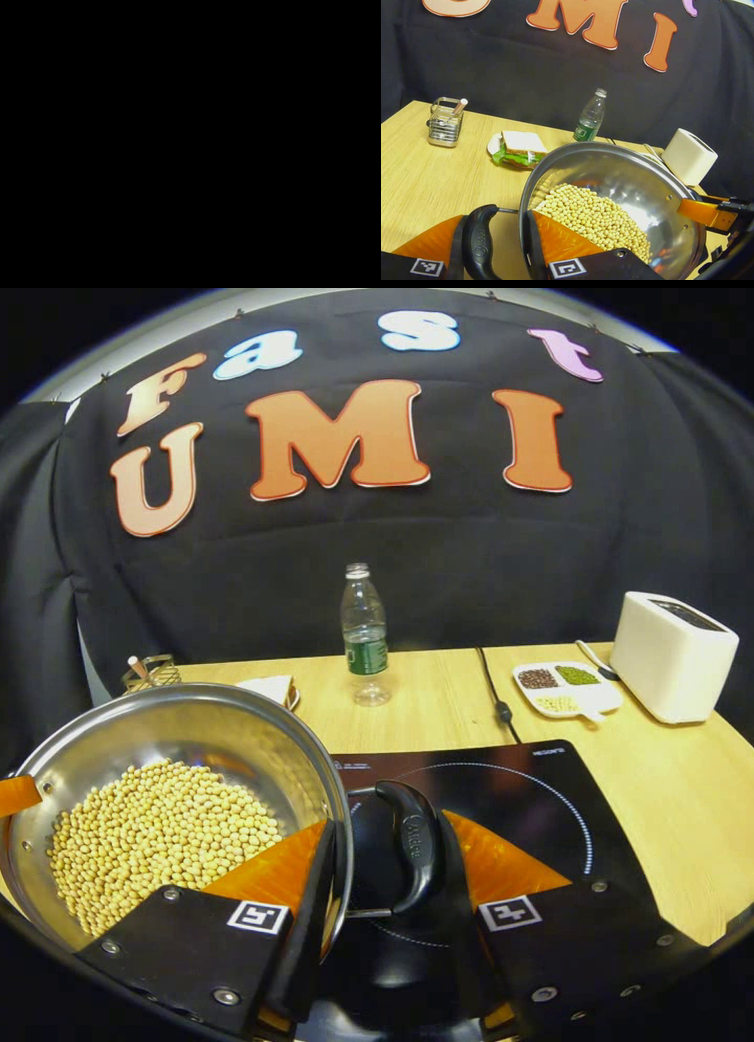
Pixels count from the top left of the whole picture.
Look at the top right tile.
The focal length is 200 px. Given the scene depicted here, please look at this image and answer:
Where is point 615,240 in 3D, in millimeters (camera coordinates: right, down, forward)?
(76, 145, 221)

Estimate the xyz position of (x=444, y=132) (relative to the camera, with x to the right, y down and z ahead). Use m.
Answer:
(-0.284, -0.016, 0.393)

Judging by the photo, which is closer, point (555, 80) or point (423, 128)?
point (423, 128)

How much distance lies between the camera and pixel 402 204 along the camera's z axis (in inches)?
8.80

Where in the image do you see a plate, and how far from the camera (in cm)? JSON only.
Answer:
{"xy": [493, 145], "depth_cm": 49.1}

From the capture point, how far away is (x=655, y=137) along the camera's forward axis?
3.162ft

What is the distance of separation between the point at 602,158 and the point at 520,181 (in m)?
0.217

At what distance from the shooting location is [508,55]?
638mm

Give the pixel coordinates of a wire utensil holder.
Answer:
[445,123]

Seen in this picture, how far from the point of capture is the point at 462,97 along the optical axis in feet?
2.265

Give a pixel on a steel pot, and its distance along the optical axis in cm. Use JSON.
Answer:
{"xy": [632, 183], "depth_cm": 30.5}

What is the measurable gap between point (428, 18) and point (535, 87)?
53.5cm

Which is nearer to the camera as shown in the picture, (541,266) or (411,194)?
(541,266)

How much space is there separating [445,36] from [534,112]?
501mm

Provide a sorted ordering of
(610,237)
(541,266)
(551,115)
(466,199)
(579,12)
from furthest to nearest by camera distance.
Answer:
1. (551,115)
2. (579,12)
3. (466,199)
4. (610,237)
5. (541,266)

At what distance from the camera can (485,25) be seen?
0.551 metres

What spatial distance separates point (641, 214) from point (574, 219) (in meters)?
0.127

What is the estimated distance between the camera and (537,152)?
47.7 cm

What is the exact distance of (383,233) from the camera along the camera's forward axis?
160 millimetres

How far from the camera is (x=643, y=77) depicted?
0.780 m
